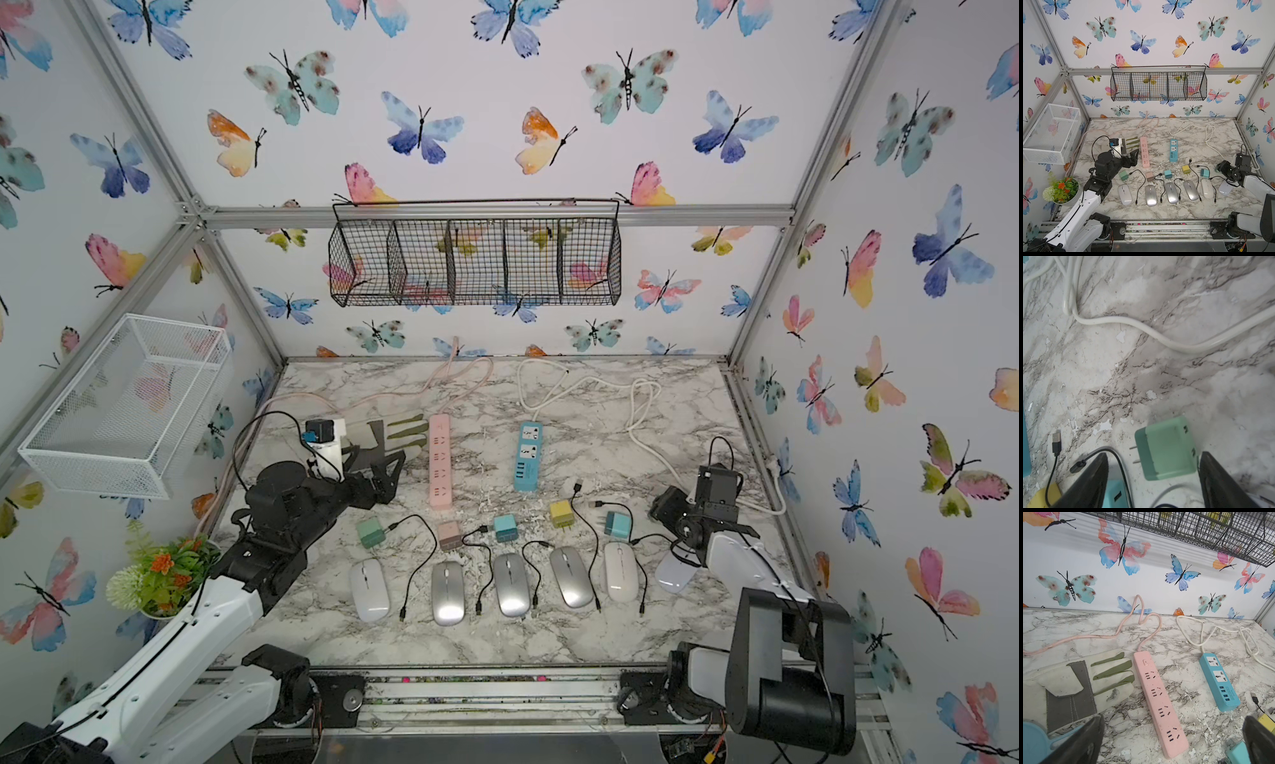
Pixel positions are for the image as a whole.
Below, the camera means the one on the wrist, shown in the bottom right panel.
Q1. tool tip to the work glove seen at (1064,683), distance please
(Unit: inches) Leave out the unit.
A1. 11.3

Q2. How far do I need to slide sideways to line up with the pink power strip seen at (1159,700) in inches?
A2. left: 0.9

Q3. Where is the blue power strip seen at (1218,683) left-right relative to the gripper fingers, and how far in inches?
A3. right: 5.0

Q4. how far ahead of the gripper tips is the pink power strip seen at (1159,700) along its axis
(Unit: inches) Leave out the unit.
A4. 5.9

